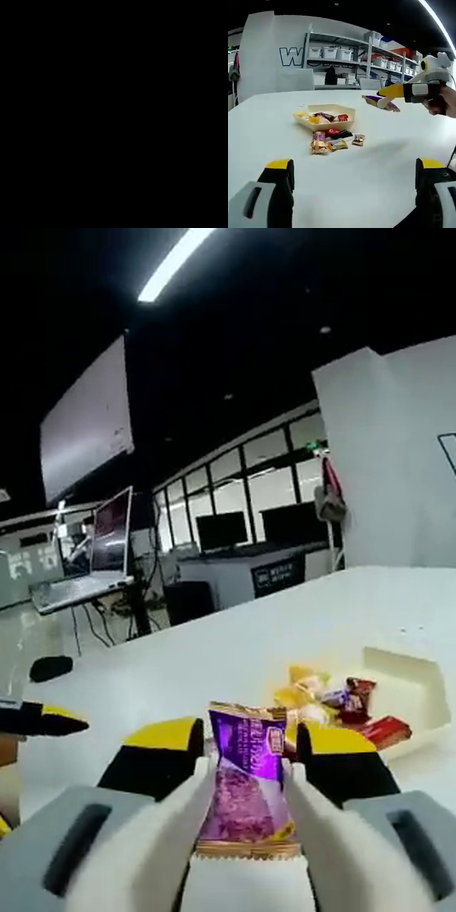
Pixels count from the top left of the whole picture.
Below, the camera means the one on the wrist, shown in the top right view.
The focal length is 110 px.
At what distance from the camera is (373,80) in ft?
5.377

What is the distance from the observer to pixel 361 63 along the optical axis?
7.771 feet

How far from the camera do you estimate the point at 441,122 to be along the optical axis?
0.402m

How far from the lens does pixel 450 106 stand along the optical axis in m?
0.174

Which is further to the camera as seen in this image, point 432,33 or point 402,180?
point 432,33

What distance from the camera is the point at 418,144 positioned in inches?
9.77

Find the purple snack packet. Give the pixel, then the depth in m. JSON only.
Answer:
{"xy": [371, 100], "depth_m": 0.233}

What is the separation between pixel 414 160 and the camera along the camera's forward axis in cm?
19.1

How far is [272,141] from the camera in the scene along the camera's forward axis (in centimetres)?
24.4

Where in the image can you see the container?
[325,117]

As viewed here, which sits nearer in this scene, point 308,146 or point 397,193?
point 397,193

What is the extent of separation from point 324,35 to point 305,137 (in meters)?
2.457

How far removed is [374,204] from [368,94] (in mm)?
1055

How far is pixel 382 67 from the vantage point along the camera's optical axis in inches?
111.52

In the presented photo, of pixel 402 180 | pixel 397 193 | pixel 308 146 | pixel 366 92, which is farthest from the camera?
pixel 366 92

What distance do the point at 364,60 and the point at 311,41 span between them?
160.5cm

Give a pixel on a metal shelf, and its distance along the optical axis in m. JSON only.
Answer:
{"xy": [357, 56], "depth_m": 2.917}

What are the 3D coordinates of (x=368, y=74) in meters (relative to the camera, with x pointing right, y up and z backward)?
(0.608, 0.925, -2.509)

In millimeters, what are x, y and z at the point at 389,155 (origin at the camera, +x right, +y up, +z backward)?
(101, -90, -220)

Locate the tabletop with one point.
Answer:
[249,137]

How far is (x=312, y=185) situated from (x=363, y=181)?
0.265 feet
